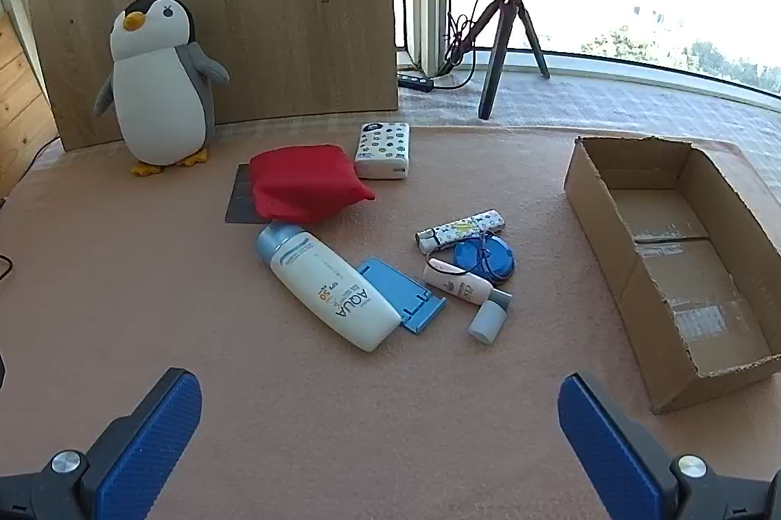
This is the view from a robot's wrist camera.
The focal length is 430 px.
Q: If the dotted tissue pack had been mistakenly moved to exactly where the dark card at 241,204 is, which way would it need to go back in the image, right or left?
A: right
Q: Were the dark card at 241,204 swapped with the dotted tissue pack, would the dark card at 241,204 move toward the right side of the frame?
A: yes
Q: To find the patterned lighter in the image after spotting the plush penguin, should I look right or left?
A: right
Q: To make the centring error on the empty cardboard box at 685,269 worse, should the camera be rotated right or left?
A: left
